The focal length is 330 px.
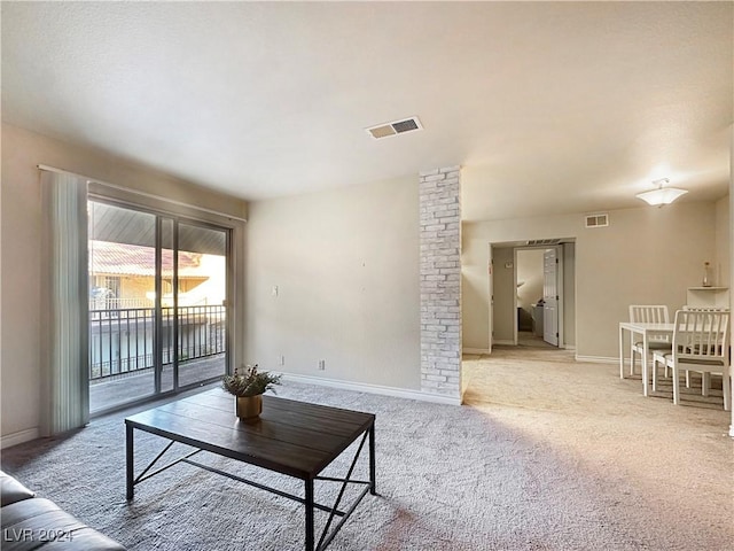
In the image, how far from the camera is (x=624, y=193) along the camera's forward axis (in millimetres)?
4539

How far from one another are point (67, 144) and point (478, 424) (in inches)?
178

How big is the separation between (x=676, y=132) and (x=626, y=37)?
1.63 m

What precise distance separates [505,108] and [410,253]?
5.88 feet

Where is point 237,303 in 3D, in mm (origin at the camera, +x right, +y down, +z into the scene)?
(-1879, 409, 4766)

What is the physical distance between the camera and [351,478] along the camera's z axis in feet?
6.95

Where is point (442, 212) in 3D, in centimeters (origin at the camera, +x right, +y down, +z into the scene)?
(83, -69, 363)

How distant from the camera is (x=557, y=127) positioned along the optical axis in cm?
267

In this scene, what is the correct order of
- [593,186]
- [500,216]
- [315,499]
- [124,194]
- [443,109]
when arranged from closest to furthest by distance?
[315,499]
[443,109]
[124,194]
[593,186]
[500,216]

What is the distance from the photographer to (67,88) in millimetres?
2152

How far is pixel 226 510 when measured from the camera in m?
1.82

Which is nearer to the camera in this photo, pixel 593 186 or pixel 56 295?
pixel 56 295

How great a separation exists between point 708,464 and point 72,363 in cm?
502

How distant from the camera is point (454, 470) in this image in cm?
223

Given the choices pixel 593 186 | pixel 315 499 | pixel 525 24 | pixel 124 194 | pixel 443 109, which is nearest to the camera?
pixel 525 24

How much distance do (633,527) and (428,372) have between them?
6.88ft

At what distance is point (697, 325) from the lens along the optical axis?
11.1ft

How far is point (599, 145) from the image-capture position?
2.99 m

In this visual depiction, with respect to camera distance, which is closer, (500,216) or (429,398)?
(429,398)

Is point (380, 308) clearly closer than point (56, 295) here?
No

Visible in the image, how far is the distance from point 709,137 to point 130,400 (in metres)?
6.12

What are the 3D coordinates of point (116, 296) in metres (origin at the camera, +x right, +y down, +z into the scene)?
(-2.74, 0.23, 3.58)

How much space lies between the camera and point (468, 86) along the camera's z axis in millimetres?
2123
